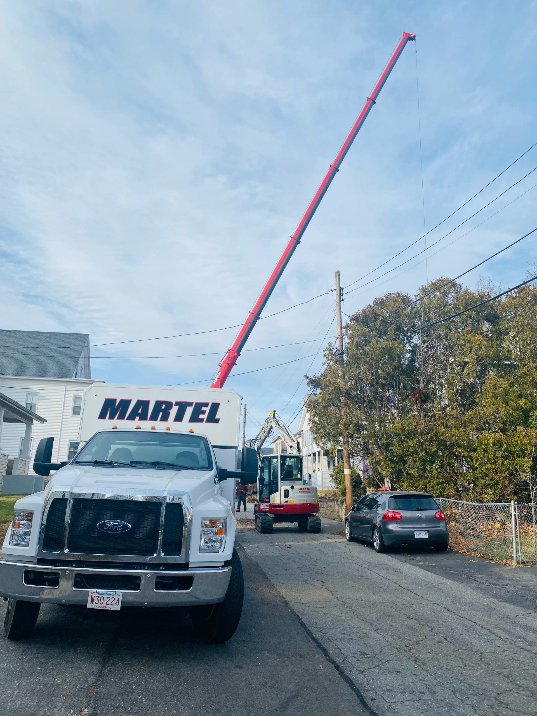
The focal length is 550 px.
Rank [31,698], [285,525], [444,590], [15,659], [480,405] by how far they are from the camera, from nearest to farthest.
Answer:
[31,698] < [15,659] < [444,590] < [480,405] < [285,525]

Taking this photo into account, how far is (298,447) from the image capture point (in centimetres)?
1983

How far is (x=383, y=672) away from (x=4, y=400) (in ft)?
64.0

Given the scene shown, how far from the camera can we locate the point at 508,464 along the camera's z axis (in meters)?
14.5

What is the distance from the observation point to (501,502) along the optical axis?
15336mm

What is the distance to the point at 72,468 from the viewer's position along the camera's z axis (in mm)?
5844

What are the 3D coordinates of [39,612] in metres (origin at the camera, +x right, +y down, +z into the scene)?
(-2.39, 2.66, 5.79)

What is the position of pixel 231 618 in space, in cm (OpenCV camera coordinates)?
(-35, 242, 516)

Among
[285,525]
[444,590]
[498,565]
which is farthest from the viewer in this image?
[285,525]

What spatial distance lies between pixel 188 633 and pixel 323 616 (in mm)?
1815

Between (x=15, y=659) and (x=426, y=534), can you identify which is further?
(x=426, y=534)

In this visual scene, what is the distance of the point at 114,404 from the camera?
29.4 ft

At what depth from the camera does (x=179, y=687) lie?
13.9 feet

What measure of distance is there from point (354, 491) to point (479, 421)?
35.6ft

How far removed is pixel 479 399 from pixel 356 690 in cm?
1338

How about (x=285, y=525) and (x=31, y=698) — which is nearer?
(x=31, y=698)

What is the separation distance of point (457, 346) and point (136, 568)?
16757mm

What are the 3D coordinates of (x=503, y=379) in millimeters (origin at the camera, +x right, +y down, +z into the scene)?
(6805, 611, 16062)

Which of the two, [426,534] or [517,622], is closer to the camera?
[517,622]

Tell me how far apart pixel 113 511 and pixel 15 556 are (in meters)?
0.91

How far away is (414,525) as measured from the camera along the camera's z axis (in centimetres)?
1229

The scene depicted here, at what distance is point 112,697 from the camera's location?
4016 millimetres

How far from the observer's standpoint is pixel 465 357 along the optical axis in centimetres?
1878
